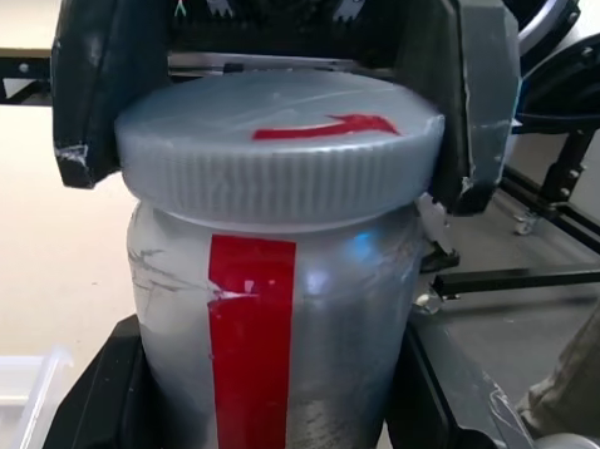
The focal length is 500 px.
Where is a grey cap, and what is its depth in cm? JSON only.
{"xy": [264, 147], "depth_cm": 6.8}
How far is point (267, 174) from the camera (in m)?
0.069
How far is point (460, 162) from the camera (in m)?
0.074
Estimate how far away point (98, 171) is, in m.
0.081
